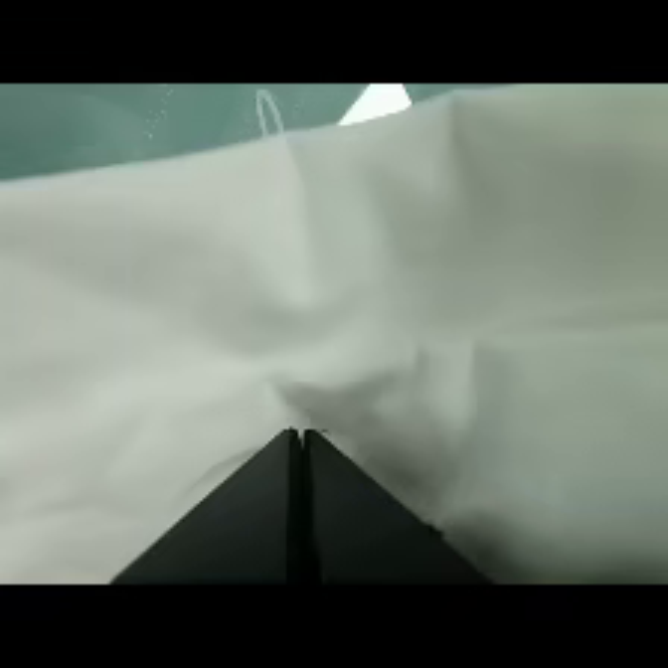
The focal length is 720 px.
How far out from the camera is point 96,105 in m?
0.160

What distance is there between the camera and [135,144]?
0.168 meters

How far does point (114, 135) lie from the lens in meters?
0.164

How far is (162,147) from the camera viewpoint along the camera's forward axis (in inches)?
6.73

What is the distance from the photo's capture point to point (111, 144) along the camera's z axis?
16.4 cm

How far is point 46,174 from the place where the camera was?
0.158 m

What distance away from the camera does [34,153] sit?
0.509ft

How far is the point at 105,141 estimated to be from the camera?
163 millimetres
